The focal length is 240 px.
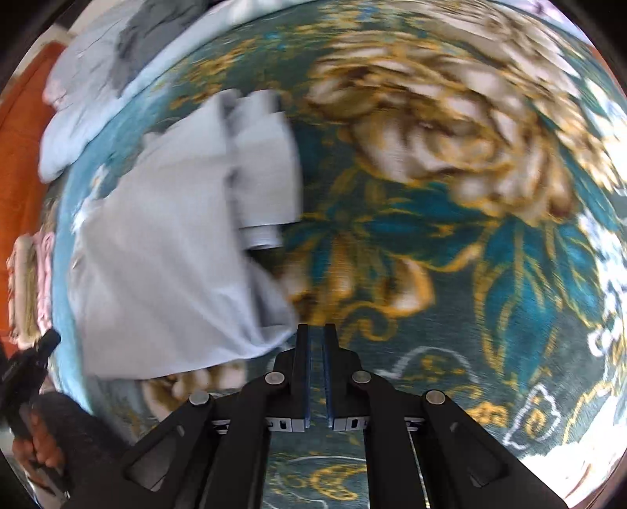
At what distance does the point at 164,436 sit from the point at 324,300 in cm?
12.1

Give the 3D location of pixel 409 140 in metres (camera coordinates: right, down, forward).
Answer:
(0.068, -0.092, 0.143)

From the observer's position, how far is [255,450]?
0.048 metres

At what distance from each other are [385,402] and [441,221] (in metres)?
0.116

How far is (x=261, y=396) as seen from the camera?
0.069 meters

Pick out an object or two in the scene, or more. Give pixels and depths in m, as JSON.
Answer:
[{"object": "blanket", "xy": [432, 254], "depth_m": 0.135}]

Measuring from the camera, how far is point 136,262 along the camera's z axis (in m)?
0.148

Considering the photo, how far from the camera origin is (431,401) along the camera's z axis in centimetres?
6.4

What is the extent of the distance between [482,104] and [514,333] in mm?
177

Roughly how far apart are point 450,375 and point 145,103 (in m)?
0.569

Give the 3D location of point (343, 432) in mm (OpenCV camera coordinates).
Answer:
(22, 114, 140)

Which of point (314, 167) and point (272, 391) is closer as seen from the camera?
point (272, 391)

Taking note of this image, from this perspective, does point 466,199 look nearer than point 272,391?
No

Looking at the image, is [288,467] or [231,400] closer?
[231,400]

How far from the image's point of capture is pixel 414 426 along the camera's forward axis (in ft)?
0.206

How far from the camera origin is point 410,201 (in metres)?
0.142

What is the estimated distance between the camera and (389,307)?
140 millimetres

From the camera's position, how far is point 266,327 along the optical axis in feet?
0.465
